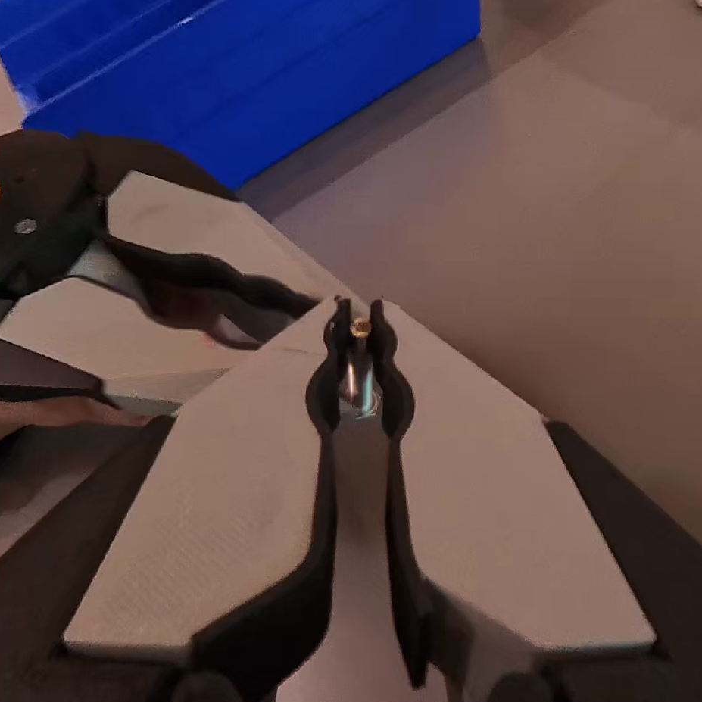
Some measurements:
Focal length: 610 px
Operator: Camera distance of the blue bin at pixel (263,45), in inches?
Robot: Somewhere near 13.1 inches.
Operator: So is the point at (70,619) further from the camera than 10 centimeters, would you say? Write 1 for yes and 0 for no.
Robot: 0
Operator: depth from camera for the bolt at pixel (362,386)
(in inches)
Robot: Looks like 5.3 inches.
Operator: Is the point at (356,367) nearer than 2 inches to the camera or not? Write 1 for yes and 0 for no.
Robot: 0
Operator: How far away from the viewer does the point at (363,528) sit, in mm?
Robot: 231 millimeters, roughly.
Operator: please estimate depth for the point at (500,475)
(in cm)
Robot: Close to 8.5 centimeters.
